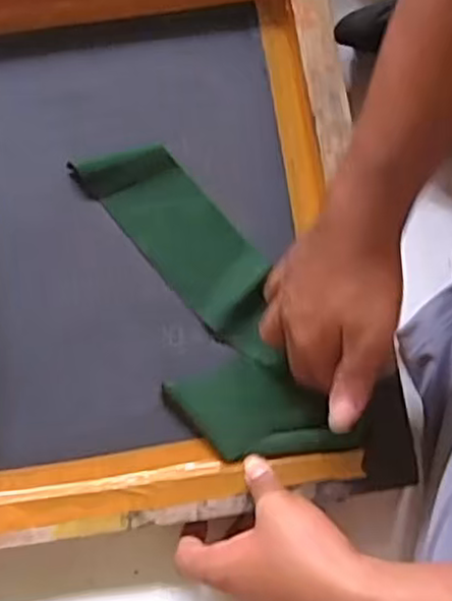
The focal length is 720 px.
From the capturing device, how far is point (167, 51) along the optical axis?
58.8 centimetres

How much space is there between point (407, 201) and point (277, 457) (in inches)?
8.54

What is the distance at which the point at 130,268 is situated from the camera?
57.1cm

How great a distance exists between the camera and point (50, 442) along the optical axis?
54.9cm

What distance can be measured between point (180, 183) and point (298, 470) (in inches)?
9.38

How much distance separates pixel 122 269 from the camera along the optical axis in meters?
0.570

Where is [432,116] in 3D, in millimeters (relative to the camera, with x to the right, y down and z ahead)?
(115, -103, 402)

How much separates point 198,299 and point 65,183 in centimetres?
14.3

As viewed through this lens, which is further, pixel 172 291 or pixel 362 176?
pixel 172 291

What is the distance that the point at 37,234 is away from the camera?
566 mm

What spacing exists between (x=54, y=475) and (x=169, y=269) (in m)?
0.180

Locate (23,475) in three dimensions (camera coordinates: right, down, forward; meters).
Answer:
(-0.152, 0.131, 0.540)

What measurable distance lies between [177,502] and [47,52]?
0.371 metres

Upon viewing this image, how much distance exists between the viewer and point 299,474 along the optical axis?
522 millimetres

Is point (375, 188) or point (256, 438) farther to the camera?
point (256, 438)

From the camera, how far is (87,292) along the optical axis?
570 mm

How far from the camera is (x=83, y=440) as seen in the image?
55.3cm

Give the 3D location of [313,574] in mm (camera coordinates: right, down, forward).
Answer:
(50, 158, 421)

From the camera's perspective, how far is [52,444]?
55.0 centimetres
